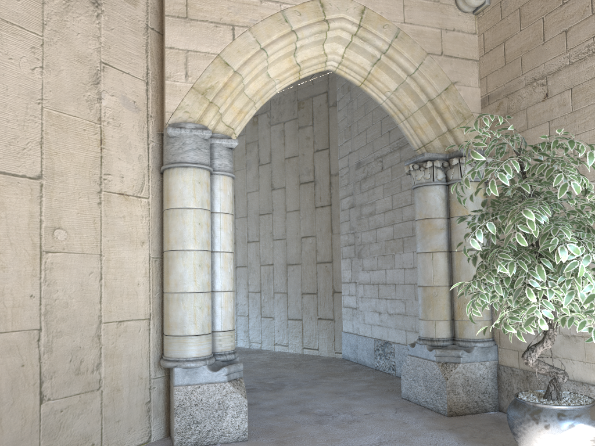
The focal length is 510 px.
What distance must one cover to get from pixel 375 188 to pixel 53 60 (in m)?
3.28

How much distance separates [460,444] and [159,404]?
1657mm

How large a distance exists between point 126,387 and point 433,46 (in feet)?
9.44

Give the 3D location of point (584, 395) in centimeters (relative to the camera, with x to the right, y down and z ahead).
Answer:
(132, 69, 237)

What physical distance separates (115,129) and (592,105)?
2.53 m

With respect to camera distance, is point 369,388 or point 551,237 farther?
point 369,388

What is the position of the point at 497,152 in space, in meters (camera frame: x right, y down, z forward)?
(1.03, -0.49, 2.67)

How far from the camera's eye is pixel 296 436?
9.49 ft

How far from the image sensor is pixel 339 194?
5946 mm

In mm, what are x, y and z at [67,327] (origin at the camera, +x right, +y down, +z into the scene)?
(-1088, 380, 2436)

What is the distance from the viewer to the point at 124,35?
2832 millimetres

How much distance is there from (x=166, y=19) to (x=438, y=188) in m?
2.02

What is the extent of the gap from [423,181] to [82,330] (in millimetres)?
2350

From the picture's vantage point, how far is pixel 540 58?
3055 mm

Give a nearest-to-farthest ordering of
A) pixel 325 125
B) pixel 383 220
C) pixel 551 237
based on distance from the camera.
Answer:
pixel 551 237, pixel 383 220, pixel 325 125

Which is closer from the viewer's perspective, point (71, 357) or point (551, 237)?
point (551, 237)

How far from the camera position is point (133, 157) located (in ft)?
9.32

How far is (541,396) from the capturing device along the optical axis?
239 centimetres

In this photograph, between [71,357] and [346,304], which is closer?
[71,357]

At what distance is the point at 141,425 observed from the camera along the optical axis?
110 inches

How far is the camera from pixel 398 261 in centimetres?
464

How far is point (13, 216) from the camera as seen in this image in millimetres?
2233

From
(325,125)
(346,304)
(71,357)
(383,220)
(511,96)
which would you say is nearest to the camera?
(71,357)
